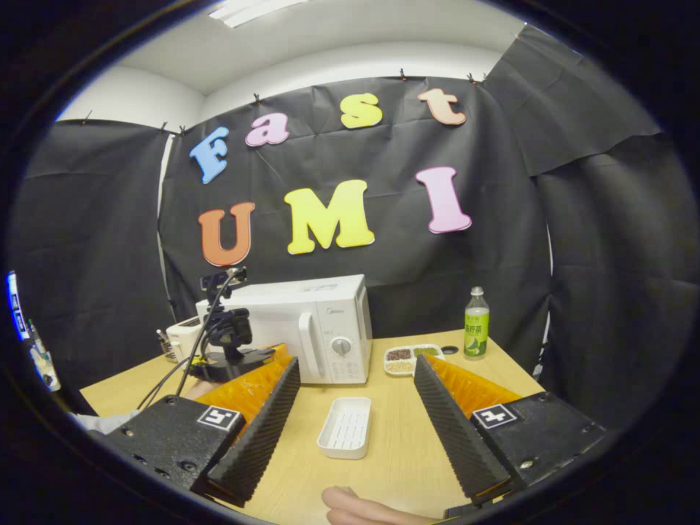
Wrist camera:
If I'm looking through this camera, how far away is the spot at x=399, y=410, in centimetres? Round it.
35 cm
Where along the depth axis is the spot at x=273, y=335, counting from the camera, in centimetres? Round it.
49 cm
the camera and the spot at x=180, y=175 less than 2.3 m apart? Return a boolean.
true
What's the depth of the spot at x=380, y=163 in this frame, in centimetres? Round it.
88 cm
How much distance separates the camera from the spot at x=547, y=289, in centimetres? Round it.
69 cm
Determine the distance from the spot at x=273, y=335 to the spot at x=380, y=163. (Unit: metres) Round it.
0.82 m
